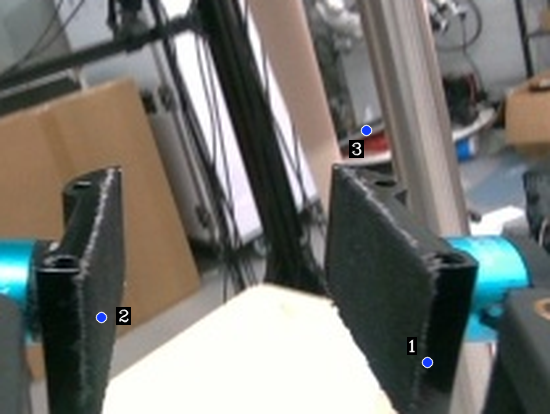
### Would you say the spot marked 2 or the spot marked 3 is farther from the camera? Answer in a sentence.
The more distant is the spot marked 3.

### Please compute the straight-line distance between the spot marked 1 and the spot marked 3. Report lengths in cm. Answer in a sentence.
It's about 306.5cm.

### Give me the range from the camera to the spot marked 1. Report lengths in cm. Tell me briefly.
Close to 7.9cm.

